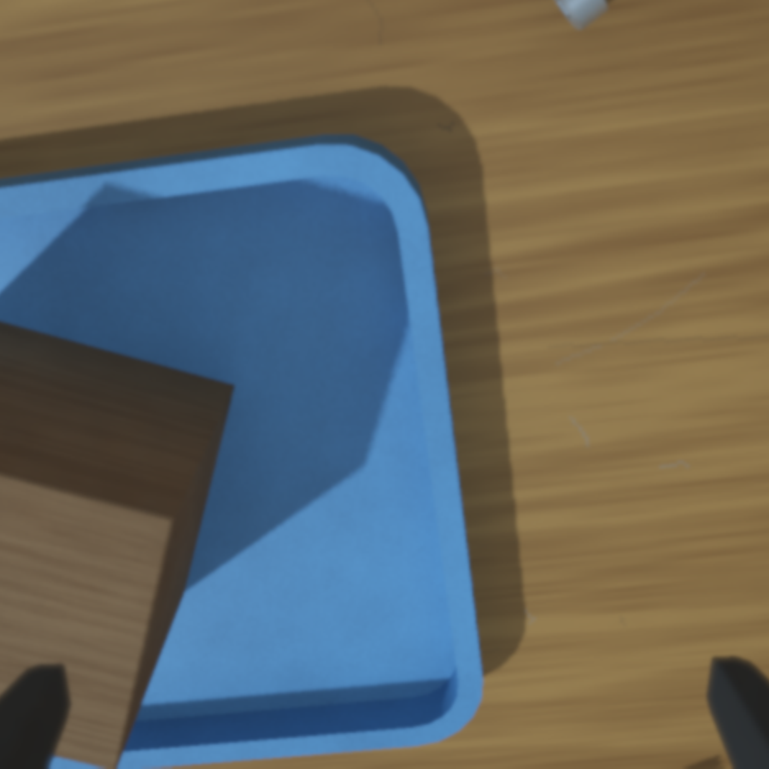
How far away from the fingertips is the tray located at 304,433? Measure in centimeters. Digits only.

10.2

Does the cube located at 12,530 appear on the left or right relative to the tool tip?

left

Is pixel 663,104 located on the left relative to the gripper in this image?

No

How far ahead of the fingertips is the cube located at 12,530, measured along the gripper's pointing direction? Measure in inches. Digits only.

1.9

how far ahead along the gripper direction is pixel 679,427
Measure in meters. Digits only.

0.099

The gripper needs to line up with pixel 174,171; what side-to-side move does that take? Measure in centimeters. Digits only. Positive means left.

3.7

